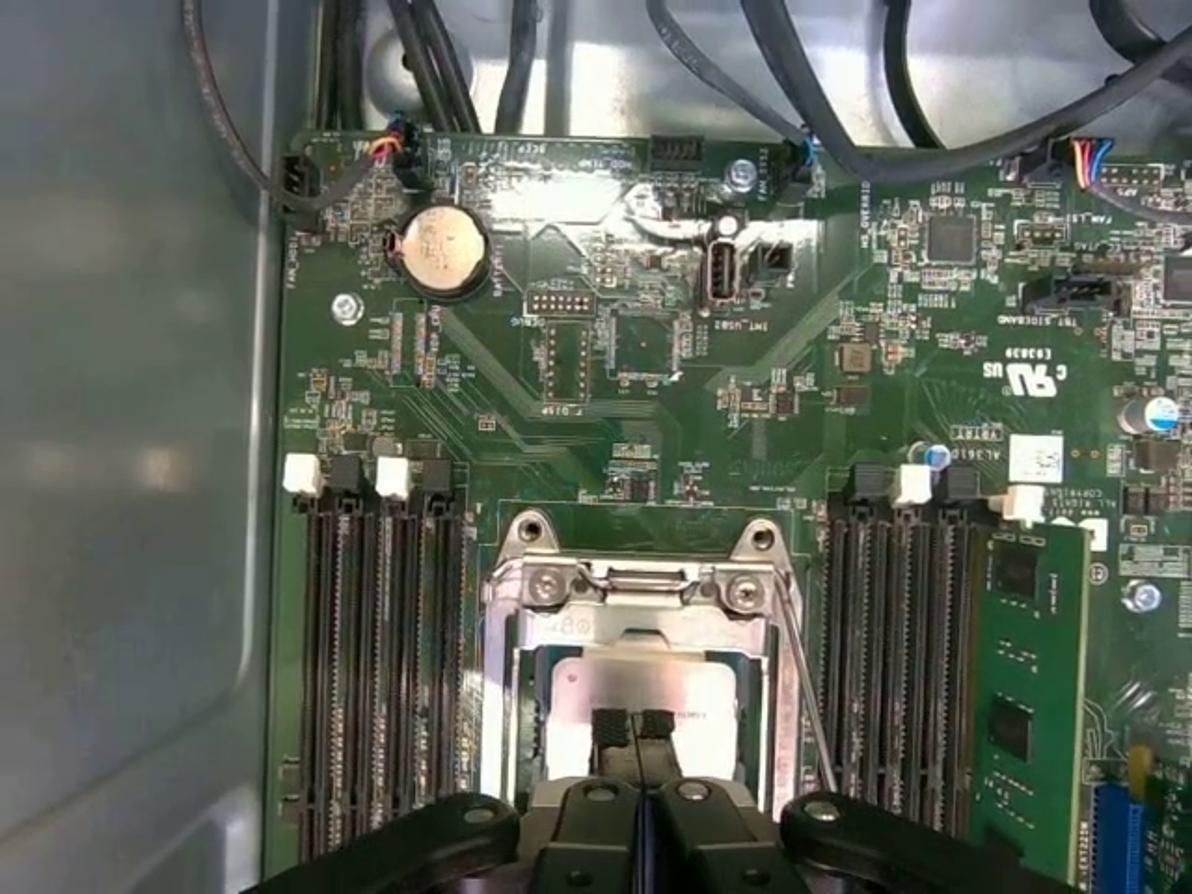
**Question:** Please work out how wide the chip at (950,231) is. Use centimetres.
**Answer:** Something like 1.2 centimetres.

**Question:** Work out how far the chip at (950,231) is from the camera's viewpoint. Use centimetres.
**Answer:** Close to 17.9 centimetres.

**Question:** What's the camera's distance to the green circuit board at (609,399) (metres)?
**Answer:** I'd say 0.179 metres.

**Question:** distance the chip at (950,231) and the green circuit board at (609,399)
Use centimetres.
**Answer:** I get 9.3 centimetres.

